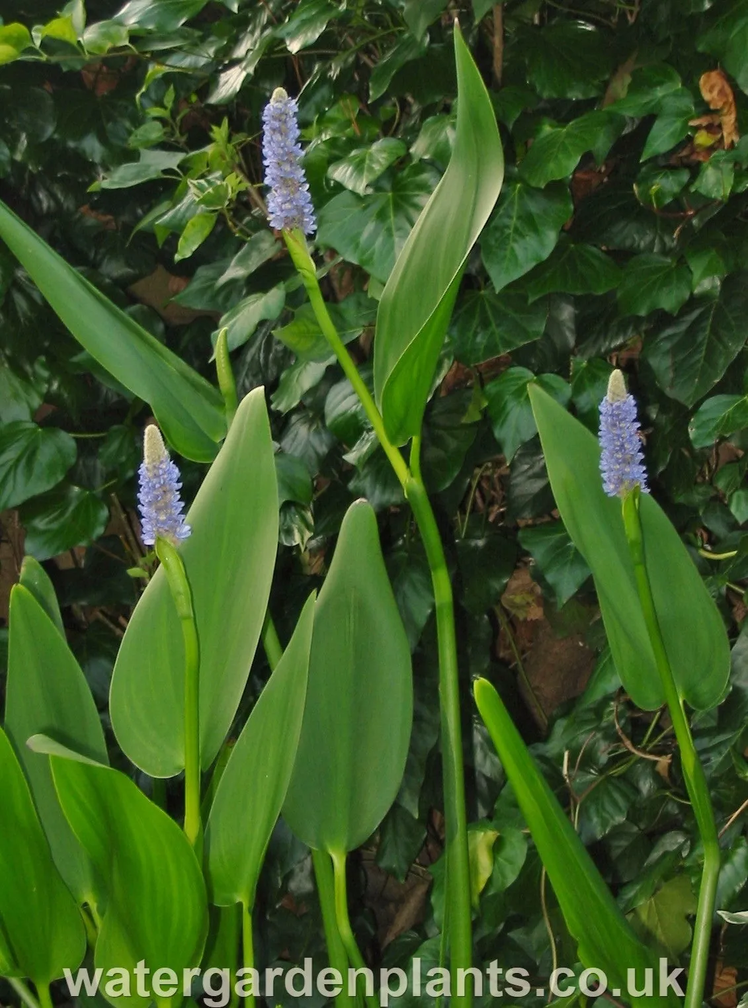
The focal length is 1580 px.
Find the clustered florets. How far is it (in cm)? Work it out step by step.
Location: (286, 167)
Edge pixels: (275, 88), (293, 228)
Span in pixels = √((293 - 275)² + (228 - 88)²) = 141 px
True span ≈ 7.8 cm
Distance from the camera = focal length · true span / span in pixels = 1580 · 7.8 / 141 = 87.4 cm
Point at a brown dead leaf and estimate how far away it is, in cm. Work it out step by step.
Location: (721, 104)
Edge pixels: (709, 69), (734, 144)
Span in pixels = √((734 - 709)² + (144 - 69)²) = 79 px
True span ≈ 5.8 cm
Distance from the camera = focal length · true span / span in pixels = 1580 · 5.8 / 79 = 116.0 cm
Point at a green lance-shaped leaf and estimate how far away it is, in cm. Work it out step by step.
Location: (434, 260)
Edge pixels: (389, 436), (456, 24)
Span in pixels = √((456 - 389)² + (436 - 24)²) = 417 px
True span ≈ 22.9 cm
Distance from the camera = focal length · true span / span in pixels = 1580 · 22.9 / 417 = 86.8 cm
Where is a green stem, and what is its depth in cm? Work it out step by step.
Location: (190, 684)
Edge pixels: (165, 540), (199, 844)
Span in pixels = √((199 - 165)² + (844 - 540)²) = 306 px
True span ≈ 16.3 cm
Distance from the camera = focal length · true span / span in pixels = 1580 · 16.3 / 306 = 84.2 cm
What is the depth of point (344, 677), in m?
0.956
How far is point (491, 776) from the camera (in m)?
1.440
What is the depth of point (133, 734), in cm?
88.9
